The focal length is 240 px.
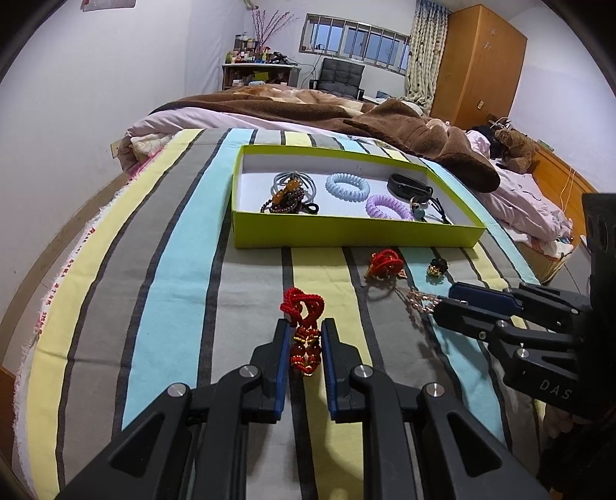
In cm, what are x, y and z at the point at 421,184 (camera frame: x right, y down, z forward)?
(16.6, -11.3, 29.2)

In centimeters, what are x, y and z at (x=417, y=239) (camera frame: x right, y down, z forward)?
(10.9, -2.5, 20.8)

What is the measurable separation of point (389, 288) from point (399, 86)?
9.220 ft

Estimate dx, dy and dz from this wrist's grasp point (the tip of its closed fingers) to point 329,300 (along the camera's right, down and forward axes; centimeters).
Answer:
(1.7, -1.1, 3.0)

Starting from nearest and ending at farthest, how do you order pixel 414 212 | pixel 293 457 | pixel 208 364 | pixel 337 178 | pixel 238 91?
pixel 293 457, pixel 208 364, pixel 414 212, pixel 337 178, pixel 238 91

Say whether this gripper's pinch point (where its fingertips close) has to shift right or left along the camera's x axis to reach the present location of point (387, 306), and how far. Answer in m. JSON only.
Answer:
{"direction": "right", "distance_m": 0.061}

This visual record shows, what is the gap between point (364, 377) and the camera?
2.92 inches

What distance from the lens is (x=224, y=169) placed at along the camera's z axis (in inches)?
10.57

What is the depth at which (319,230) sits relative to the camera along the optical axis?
0.588 feet

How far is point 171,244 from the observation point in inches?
6.67

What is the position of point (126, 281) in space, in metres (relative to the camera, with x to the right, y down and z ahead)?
(-0.130, 0.012, 0.138)

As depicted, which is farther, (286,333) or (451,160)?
(451,160)

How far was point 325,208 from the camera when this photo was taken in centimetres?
23.2

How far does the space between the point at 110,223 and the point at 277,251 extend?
173 millimetres

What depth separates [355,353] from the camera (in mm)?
91

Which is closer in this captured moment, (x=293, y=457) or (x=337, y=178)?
(x=293, y=457)

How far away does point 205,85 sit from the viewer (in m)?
1.530

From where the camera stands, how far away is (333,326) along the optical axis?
0.361 ft

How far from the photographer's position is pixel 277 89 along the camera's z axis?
1.176m

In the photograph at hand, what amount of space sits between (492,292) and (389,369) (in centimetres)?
9.3

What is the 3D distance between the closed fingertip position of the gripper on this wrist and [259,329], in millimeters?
28

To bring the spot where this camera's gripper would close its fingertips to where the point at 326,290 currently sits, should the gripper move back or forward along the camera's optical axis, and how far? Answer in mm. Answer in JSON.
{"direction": "forward", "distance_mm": 35}

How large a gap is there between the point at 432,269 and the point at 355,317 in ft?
0.304

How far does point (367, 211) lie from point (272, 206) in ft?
0.328

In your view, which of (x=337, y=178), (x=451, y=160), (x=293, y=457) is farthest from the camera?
(x=451, y=160)

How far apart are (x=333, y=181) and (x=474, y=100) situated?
215.2cm

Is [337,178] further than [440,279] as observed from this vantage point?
Yes
